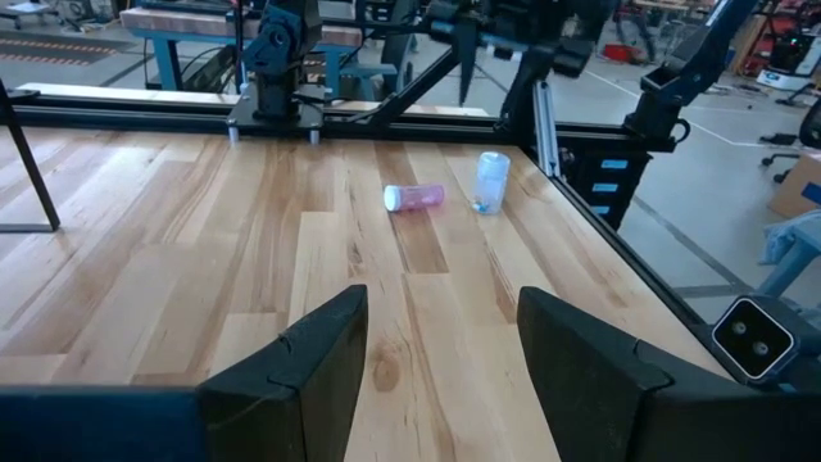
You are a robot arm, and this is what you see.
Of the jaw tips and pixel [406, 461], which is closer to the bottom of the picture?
Pixel [406, 461] is closer to the bottom edge than the jaw tips.
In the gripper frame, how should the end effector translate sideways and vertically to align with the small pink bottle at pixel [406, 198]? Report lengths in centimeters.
It's 2 cm to the left and 6 cm down.
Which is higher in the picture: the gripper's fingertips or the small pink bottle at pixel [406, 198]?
In the picture, the small pink bottle at pixel [406, 198] appears higher than the gripper's fingertips.
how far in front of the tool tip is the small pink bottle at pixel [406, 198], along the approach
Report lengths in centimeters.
Estimated 33 cm.
